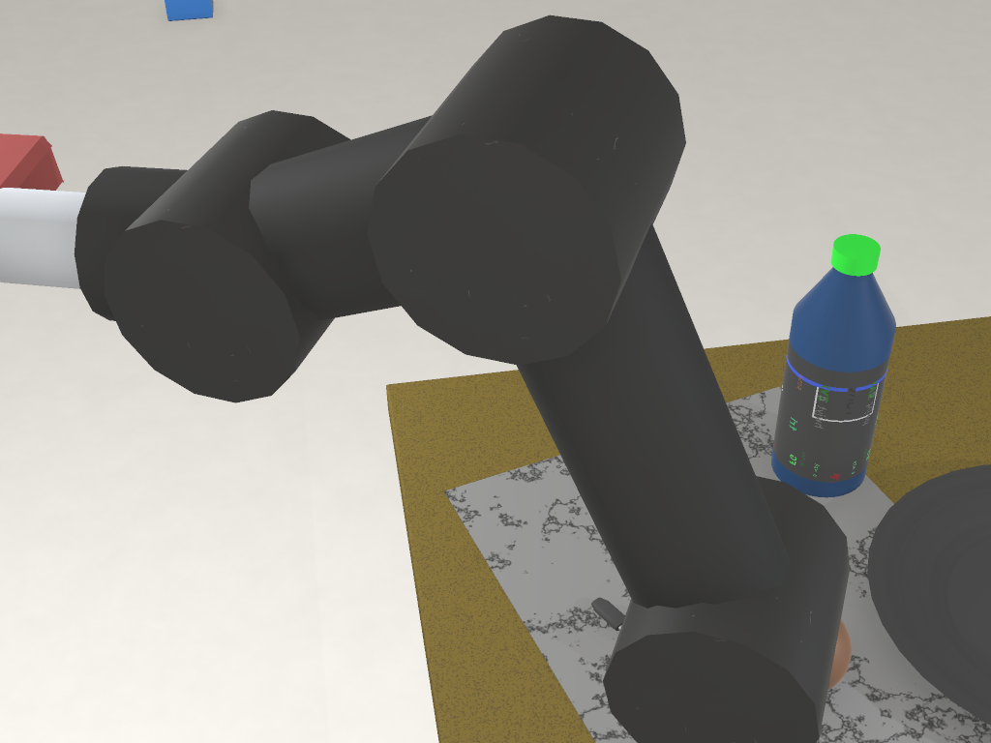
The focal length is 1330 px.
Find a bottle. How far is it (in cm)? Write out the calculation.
Position in the image: (834, 374)
Endpoints: (786, 357), (886, 373)
Span in the image = sqrt((886 - 786)**2 + (373 - 357)**2) = 101 px
True span ~ 6.7 cm
Depth = focal length * true span / span in the image = 1330 * 6.7 / 101 = 88.2 cm
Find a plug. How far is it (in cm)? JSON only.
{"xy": [609, 612], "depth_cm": 86.7}
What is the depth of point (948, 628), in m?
0.852
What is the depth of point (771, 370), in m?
1.076
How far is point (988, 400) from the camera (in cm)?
104.1
